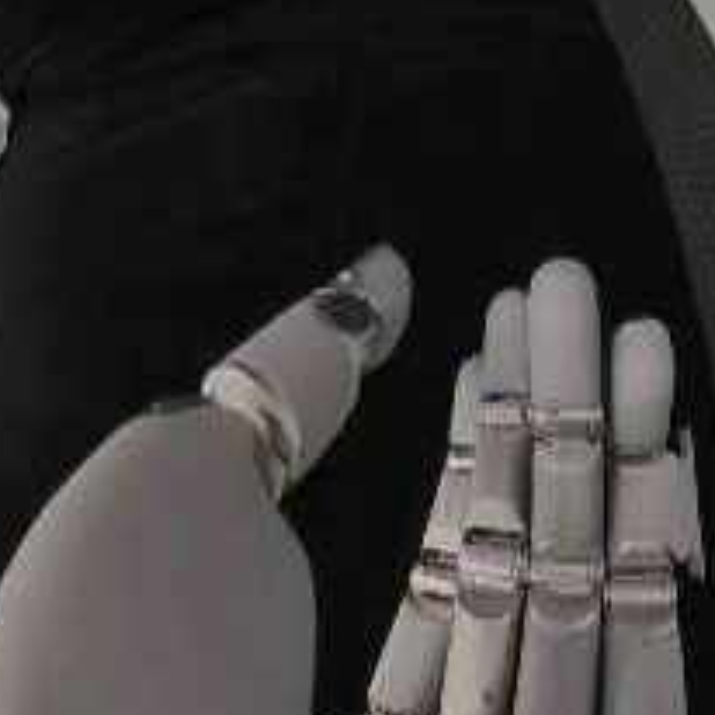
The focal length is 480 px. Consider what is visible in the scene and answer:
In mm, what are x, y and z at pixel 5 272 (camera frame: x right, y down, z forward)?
(-961, -227, 1078)

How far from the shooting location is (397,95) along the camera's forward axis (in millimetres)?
882

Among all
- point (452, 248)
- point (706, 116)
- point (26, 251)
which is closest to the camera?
point (706, 116)

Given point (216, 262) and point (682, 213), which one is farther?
point (216, 262)

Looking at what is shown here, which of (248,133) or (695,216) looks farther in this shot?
(248,133)

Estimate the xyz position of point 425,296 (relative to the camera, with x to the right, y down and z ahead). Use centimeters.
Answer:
(10.1, -7.4, 70.3)

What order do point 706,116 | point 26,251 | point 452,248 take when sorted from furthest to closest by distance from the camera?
1. point 26,251
2. point 452,248
3. point 706,116

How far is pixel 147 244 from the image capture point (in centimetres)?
91.8

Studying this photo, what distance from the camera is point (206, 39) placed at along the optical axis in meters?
1.146

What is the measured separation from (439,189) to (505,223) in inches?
4.86

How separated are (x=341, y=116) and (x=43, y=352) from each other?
75.7 centimetres

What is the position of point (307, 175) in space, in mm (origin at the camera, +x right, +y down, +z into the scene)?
(-92, -275, 862)

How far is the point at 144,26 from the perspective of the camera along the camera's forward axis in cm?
123.5

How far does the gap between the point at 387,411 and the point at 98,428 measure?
53.8 cm

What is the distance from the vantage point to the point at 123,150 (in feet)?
3.530

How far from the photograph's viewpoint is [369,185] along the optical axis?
815 millimetres

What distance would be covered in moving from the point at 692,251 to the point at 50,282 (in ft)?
3.944

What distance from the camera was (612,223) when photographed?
0.636 metres

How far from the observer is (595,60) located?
793 mm

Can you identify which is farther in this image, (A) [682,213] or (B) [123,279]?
(B) [123,279]

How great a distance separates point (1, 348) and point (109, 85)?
0.699 meters

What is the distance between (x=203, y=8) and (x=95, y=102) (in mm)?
384

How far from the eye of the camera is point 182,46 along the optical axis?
1171mm
